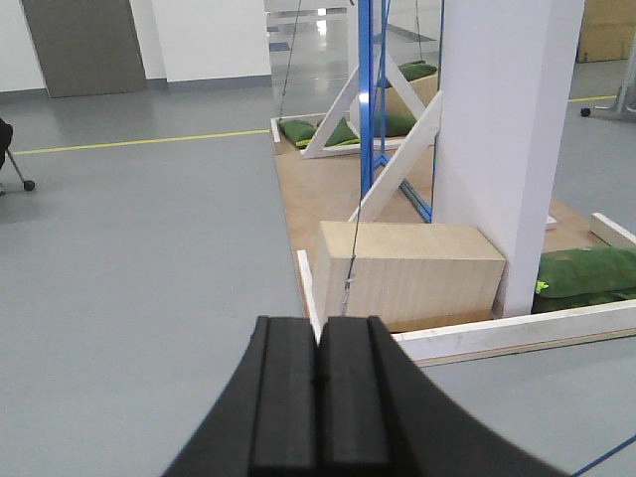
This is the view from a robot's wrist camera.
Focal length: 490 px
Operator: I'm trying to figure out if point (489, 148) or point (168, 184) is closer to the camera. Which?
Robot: Point (489, 148).
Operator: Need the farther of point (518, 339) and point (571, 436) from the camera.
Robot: Point (518, 339).
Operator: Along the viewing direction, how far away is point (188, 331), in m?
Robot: About 1.57 m.
